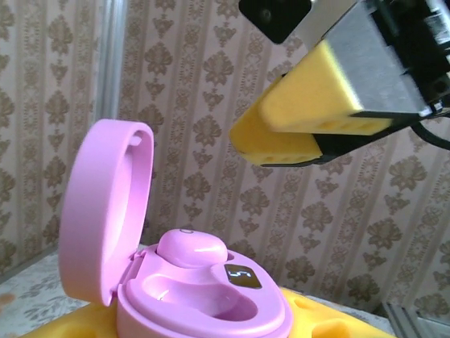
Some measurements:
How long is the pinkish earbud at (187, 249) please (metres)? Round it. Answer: Roughly 0.02 metres.
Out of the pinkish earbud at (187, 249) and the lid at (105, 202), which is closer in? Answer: The closer one is the lid.
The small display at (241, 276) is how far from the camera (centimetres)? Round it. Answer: About 8 centimetres from the camera.
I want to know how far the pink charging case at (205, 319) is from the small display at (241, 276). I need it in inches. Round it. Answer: Roughly 1 inch.
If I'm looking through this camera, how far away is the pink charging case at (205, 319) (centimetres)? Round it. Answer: 6 centimetres from the camera.
